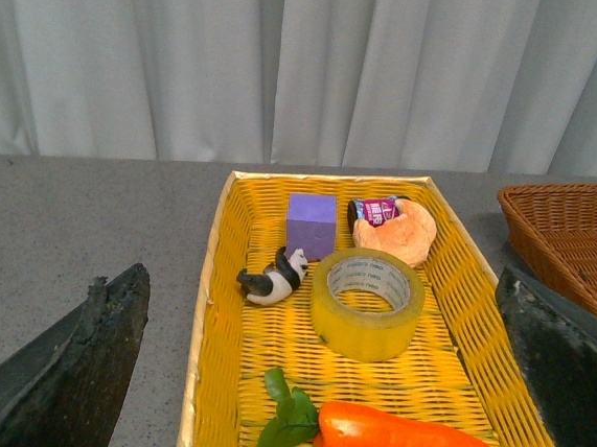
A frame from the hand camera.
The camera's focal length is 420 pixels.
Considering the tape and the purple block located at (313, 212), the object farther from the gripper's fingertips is the purple block.
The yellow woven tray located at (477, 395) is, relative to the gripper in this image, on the right.
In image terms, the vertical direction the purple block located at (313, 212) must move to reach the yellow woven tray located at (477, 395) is down.
